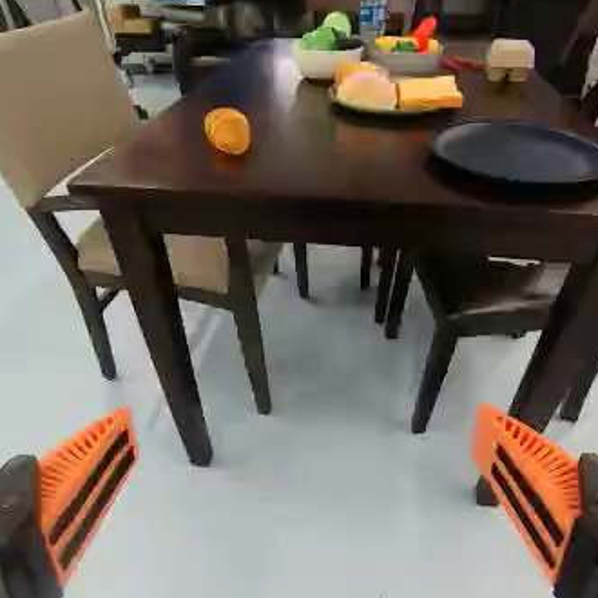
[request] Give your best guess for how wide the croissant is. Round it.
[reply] 0.07m
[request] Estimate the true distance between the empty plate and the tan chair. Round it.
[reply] 0.90m
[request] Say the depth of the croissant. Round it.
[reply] 0.63m
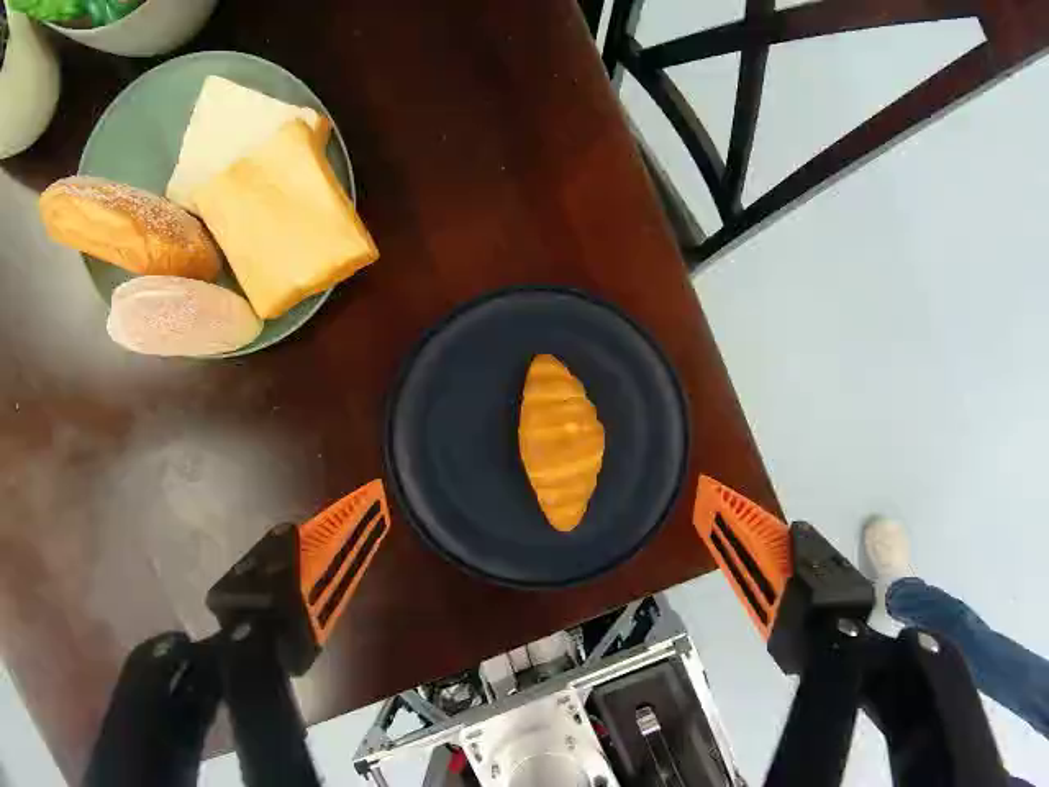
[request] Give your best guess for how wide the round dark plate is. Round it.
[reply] 0.26m
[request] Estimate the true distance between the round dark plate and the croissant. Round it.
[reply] 0.12m
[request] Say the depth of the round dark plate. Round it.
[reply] 0.35m
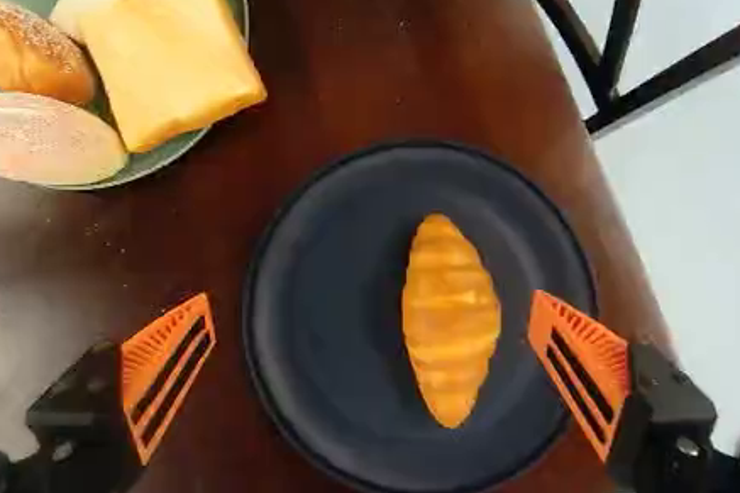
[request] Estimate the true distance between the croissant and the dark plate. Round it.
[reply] 0.11m
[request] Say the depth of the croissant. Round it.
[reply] 0.26m
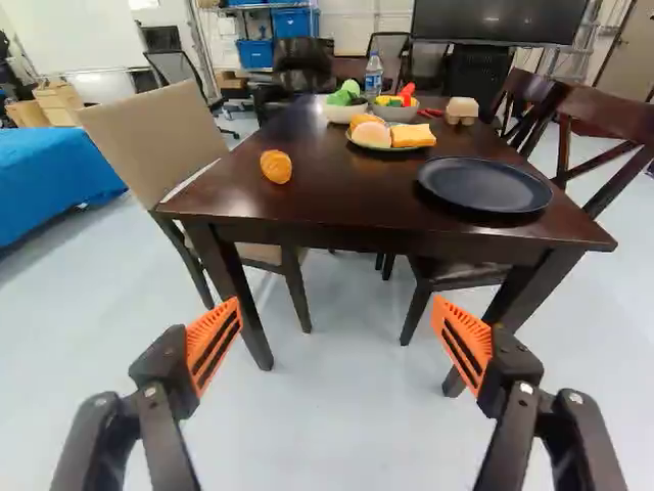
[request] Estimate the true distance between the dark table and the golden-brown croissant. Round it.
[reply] 0.17m
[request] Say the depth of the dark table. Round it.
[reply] 0.46m
